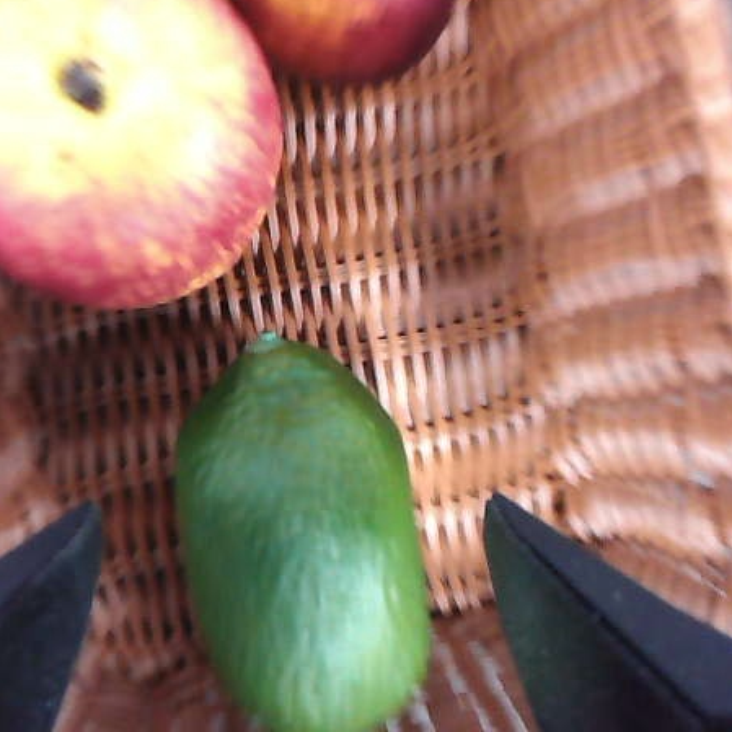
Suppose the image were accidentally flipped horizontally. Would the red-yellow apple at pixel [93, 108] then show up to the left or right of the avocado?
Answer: right
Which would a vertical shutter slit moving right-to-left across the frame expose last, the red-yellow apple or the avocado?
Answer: the red-yellow apple
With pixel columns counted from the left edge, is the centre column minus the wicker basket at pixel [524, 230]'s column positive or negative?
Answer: negative
